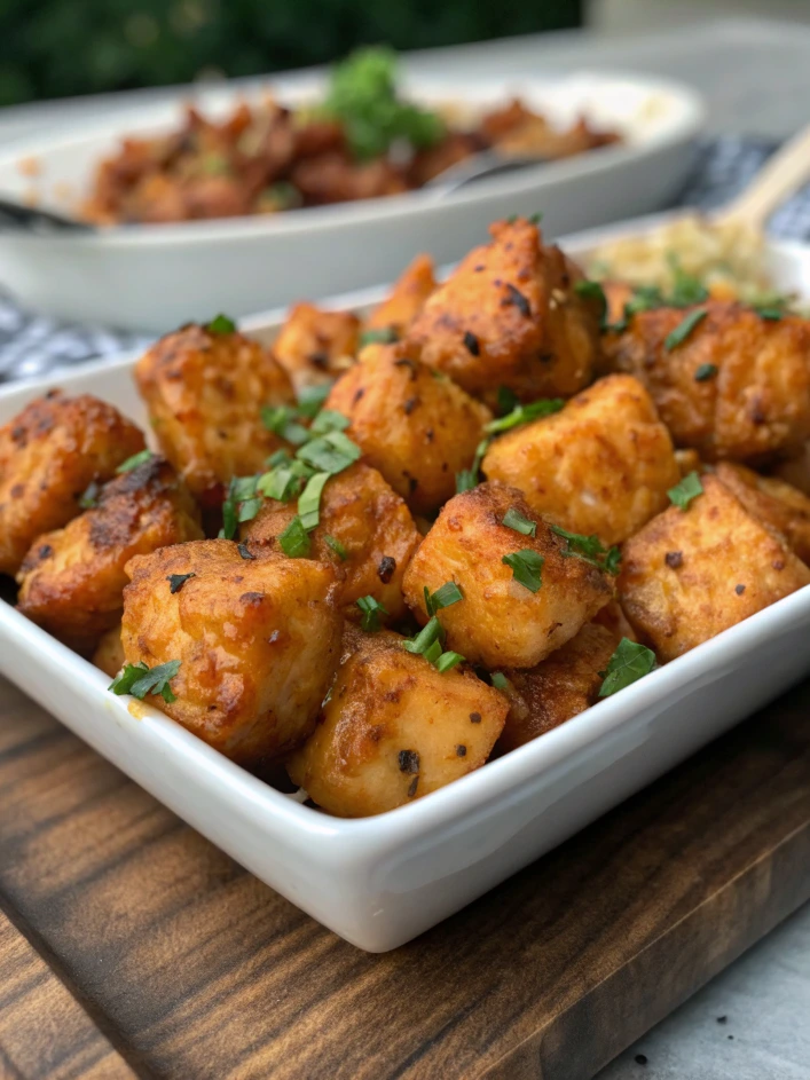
the crispy breaded chicken piece near (236, 643) camera distance = 12 in
the chopped parsley garnish near (524, 415) camera distance = 14 in
pixel (353, 649) camera distance = 13 in
pixel (556, 482) camera distance = 14 in
pixel (708, 344) camera distance = 15 in
pixel (170, 856) camera distance = 13 in
